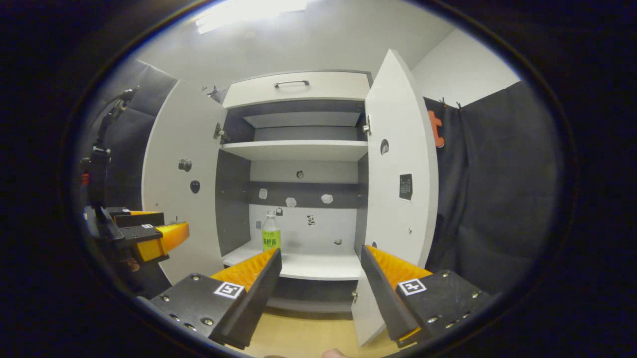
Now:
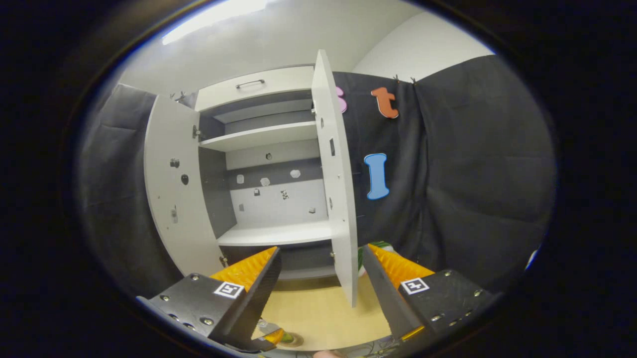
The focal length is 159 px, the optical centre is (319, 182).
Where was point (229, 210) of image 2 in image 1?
[244, 225]
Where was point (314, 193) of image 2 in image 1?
[344, 223]
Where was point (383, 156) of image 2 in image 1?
hidden
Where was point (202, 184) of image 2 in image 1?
[216, 193]
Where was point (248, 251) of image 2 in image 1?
hidden
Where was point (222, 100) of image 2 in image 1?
[256, 99]
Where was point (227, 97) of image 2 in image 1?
[263, 95]
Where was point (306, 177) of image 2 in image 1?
[339, 204]
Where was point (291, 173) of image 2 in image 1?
[323, 197]
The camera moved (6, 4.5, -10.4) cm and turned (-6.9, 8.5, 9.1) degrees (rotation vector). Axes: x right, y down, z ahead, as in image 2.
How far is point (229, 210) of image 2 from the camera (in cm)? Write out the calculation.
Match in image 1: (244, 225)
Lens distortion: too large to triangulate
Depth ≈ 71.7 cm
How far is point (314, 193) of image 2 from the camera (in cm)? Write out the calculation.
Match in image 1: (344, 223)
Lens distortion: too large to triangulate
Depth ≈ 83.2 cm
